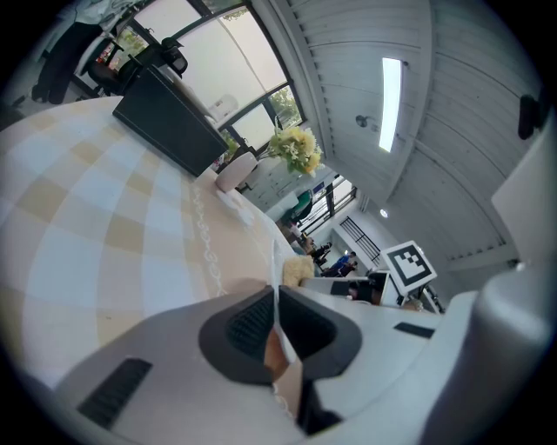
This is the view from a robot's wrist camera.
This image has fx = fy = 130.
**Question:** Can you tell how far the spot at (211, 156) is from the camera?
**Answer:** 0.23 metres

**Question:** Would you say the spot at (364, 241) is behind the spot at (325, 137), depth-wise, from the camera's view? Reply YES or NO.
**Answer:** YES

**Question:** What's the camera's distance to the spot at (322, 233)?
**Answer:** 3.97 metres

**Question:** what is distance of the spot at (313, 223) to the camera
**Answer:** 3.97 metres

**Question:** What distance is the spot at (307, 188) from the camera at?
**Answer:** 3.26 metres

**Question:** At what distance from the camera does the spot at (334, 206) appear?
**Answer:** 3.91 metres

**Question:** How long would a straight line from the spot at (322, 233) to the spot at (307, 188) be?
**Answer:** 1.56 metres

**Question:** Find the real distance, not the image one, between the spot at (211, 156) and the spot at (313, 223).
**Answer:** 3.95 metres

